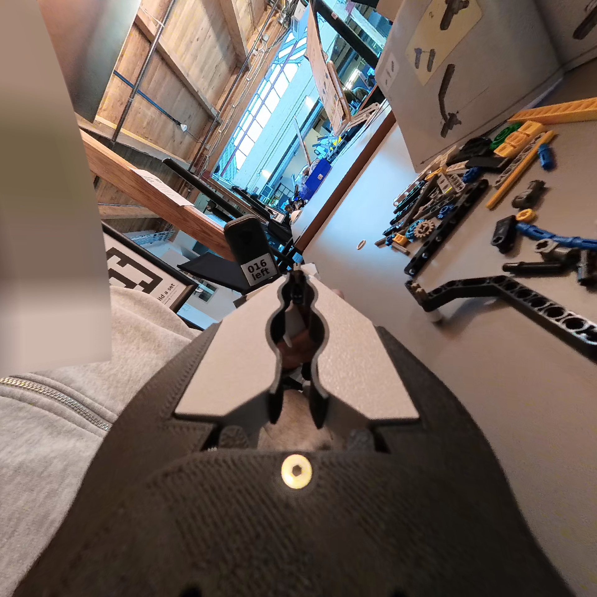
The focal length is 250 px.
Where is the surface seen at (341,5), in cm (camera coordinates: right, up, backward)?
(77.2, 528.8, -452.4)

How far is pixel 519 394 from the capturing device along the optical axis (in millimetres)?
98

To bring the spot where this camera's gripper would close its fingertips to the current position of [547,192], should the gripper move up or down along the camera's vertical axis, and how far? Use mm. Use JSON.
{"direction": "up", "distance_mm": 45}

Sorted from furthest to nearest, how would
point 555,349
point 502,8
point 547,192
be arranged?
point 502,8 > point 547,192 > point 555,349

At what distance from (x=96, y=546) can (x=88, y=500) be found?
0.01 m

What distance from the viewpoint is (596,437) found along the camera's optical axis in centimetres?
7.5

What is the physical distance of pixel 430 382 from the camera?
73 mm

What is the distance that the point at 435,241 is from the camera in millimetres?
197

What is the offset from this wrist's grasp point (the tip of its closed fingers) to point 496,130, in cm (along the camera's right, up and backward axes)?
(17.6, 13.5, -7.0)

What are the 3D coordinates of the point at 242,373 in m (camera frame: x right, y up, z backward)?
(-0.017, -0.023, -0.075)

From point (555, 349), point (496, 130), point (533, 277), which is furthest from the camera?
point (496, 130)

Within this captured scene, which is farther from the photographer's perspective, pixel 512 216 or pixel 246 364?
pixel 512 216

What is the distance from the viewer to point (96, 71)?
1812mm

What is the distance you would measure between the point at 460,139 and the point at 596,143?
147 millimetres

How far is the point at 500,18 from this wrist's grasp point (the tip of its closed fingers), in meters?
0.23

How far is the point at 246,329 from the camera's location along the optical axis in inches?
3.61

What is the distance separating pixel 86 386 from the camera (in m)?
0.20

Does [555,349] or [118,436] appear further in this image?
[555,349]

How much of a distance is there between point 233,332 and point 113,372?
0.652ft

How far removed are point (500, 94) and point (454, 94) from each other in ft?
0.14

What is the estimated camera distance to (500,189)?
167 mm

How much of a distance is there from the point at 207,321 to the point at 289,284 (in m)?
4.56

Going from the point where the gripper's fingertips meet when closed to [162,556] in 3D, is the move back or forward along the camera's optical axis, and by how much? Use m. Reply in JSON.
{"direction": "back", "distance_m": 0.113}

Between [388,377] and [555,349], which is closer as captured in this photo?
[388,377]

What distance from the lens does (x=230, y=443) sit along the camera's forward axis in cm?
5.7

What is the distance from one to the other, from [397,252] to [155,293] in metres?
0.68

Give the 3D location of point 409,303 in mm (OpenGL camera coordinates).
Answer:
(84, -4, -190)
